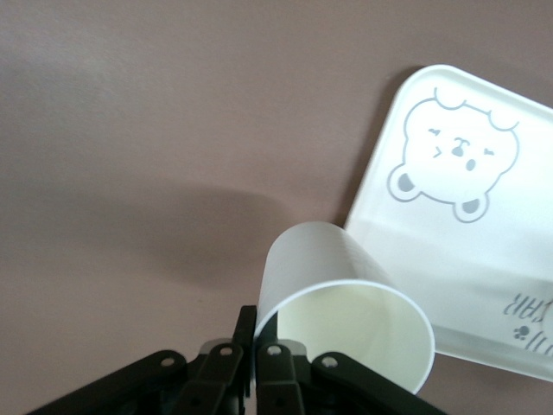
Operator: How far is the point at (x=244, y=32) located from the cup located at (x=337, y=295) (centimetres)?
Robot: 18.9
